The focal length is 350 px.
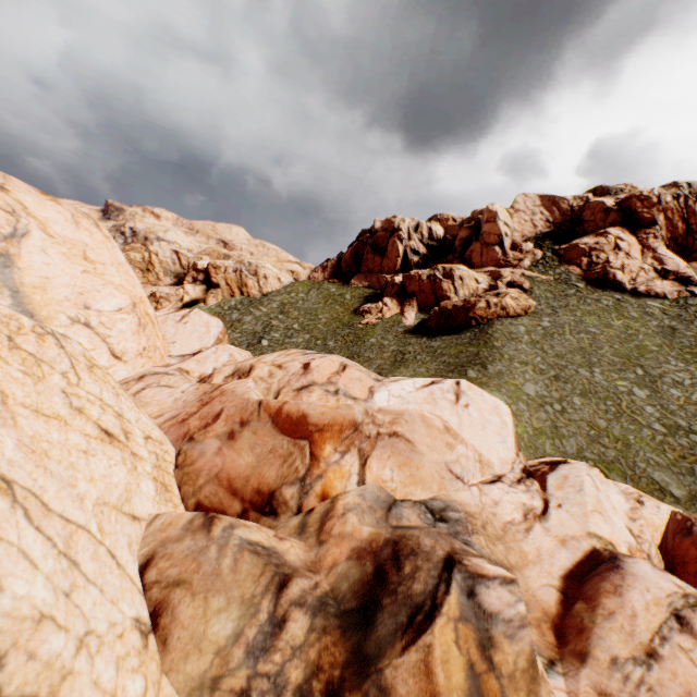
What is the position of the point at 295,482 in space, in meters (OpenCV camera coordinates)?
(-1.16, 2.96, 7.67)

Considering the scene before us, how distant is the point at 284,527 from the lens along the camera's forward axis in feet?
23.6

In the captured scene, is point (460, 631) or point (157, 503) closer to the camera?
point (460, 631)

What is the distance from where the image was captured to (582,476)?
32.4 feet

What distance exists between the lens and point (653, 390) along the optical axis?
28.6m

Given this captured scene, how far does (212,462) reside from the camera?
28.0 ft

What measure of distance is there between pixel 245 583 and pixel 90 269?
47.6ft

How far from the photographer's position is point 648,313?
38281 mm

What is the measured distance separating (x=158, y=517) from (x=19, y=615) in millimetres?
3307

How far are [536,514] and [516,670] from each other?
5278 millimetres

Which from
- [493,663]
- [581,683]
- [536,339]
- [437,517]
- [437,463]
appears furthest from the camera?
[536,339]

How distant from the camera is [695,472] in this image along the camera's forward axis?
22188mm

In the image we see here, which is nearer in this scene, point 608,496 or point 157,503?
point 157,503

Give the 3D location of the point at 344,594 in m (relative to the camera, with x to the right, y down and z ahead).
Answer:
(-0.06, 3.83, 5.44)

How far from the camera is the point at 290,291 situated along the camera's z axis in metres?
55.9

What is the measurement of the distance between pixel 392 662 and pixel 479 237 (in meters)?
54.4

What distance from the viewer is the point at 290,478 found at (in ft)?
25.2

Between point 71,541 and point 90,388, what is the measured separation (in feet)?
12.8

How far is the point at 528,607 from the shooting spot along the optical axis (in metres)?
6.68

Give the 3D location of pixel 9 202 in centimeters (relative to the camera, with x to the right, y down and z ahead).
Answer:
(-1201, -518, 1234)

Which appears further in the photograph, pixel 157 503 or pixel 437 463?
pixel 437 463

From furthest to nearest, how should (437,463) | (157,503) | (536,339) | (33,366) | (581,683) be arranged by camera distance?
(536,339) → (437,463) → (157,503) → (33,366) → (581,683)

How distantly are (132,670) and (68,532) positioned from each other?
1929mm
